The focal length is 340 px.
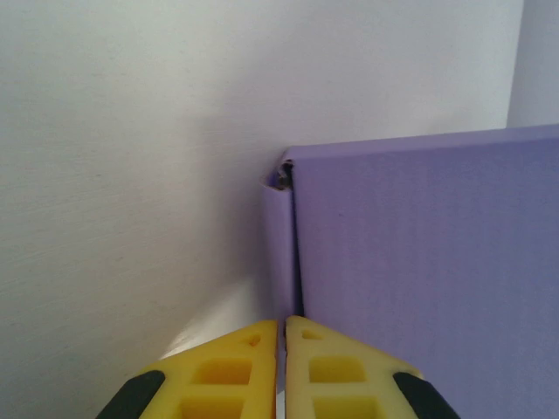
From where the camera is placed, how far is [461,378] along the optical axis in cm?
11.0

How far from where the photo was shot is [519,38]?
47.3cm

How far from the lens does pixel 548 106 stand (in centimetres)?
52.0

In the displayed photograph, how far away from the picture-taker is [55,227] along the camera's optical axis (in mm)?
66

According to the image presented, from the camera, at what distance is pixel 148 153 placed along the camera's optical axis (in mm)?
78

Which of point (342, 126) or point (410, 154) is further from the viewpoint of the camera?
point (342, 126)

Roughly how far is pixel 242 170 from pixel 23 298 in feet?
0.199

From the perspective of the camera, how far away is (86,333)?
73 mm

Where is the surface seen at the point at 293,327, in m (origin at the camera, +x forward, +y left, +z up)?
(0.082, -0.004, -0.028)

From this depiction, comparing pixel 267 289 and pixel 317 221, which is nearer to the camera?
pixel 317 221

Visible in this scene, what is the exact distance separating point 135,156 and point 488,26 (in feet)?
1.234

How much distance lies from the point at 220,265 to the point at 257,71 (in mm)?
58

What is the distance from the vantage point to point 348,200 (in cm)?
9.4

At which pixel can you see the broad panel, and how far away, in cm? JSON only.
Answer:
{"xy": [419, 263], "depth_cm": 9.9}

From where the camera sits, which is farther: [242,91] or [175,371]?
[242,91]

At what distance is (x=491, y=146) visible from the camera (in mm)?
88

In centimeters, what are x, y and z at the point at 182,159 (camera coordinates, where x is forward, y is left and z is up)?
(8.5, 2.3, 1.3)
